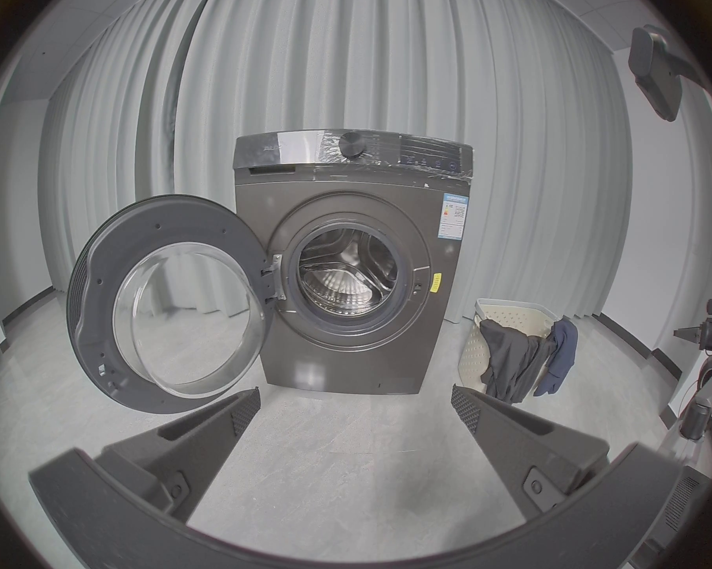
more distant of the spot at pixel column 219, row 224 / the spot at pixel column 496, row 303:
The spot at pixel column 496, row 303.
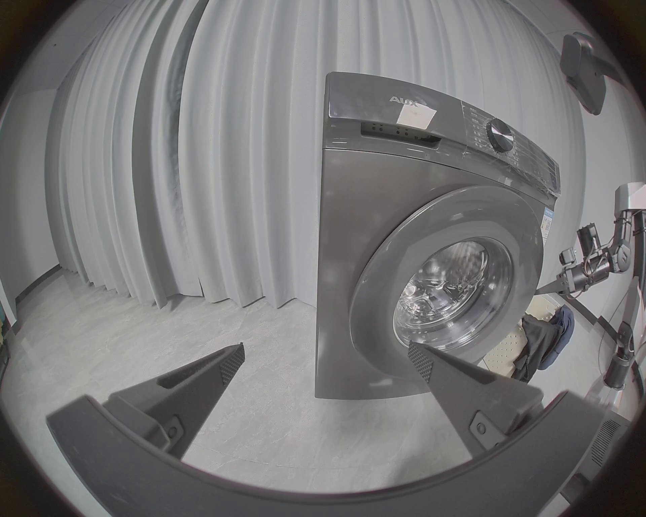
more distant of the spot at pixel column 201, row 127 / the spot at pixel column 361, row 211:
The spot at pixel column 201, row 127.
